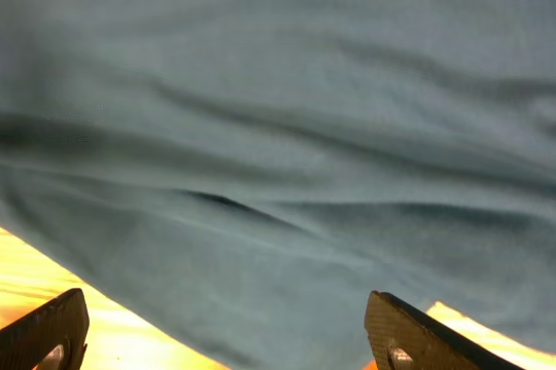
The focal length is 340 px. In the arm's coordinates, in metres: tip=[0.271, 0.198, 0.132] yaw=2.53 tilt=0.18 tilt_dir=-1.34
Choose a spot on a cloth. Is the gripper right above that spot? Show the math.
Cloth: pixel (263, 157)
Spot straight below the gripper: (262, 171)
Error right in the image ≈ 0.000 m
Error up in the image ≈ 0.010 m
Image right, in the arm's axes = (cos(yaw), sin(yaw)) = (cos(2.53), sin(2.53)) = (-0.819, 0.574)
Image up, in the arm's axes = (-sin(yaw), cos(yaw)) = (-0.574, -0.819)
Move = error right · image right + error up · image up = 0.000 · (-0.819, 0.574) + 0.010 · (-0.574, -0.819) = (-0.006, -0.008) m
Goal = tip + move = (0.271, 0.198) + (-0.006, -0.008) = (0.265, 0.190) m
Length of the move = √((-0.006)² + (-0.008)²) = 0.010 m
Lined up (within 0.02 m)? 0.010 < 0.02, so yes
